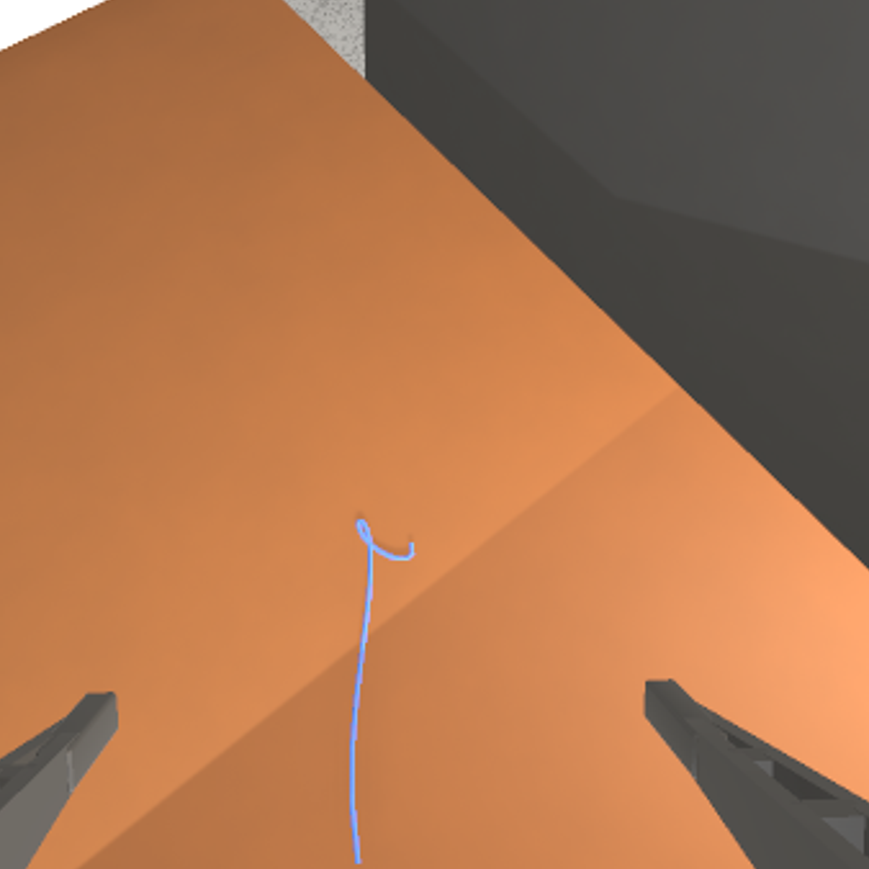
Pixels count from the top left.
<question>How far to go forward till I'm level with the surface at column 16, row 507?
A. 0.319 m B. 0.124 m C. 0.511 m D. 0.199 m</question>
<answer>A.</answer>
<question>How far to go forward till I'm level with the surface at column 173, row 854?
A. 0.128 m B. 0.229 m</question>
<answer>B.</answer>
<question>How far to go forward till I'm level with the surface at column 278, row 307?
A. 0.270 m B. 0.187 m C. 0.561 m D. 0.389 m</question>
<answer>D.</answer>
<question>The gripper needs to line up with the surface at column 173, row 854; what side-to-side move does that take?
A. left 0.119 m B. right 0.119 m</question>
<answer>A.</answer>
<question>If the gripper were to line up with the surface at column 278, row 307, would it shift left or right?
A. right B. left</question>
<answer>B.</answer>
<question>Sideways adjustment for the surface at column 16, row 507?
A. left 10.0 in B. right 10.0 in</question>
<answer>A.</answer>
